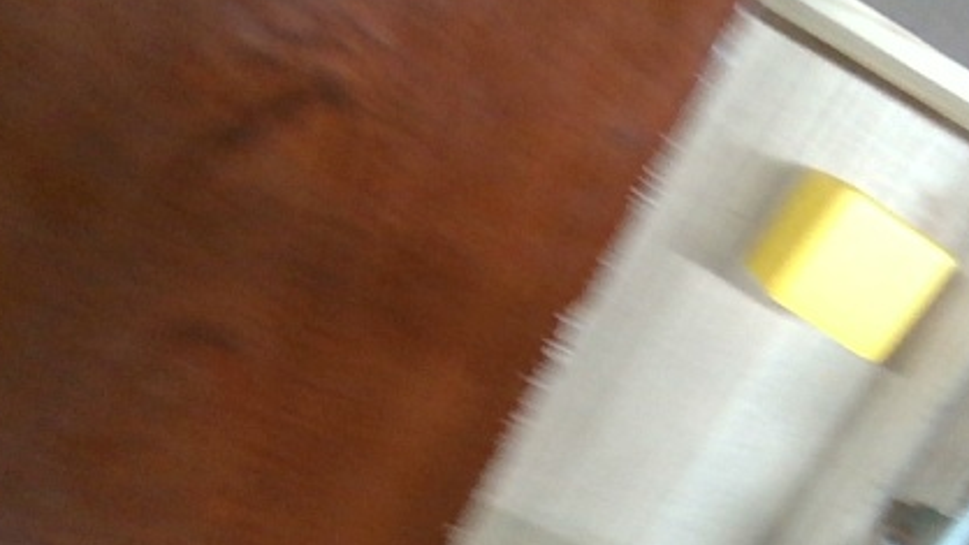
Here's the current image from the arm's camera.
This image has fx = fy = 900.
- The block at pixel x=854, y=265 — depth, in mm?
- I'd say 321 millimetres.
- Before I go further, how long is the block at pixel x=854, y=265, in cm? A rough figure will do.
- Roughly 7 centimetres.
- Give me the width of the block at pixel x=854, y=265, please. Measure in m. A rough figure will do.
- Probably around 0.05 metres.
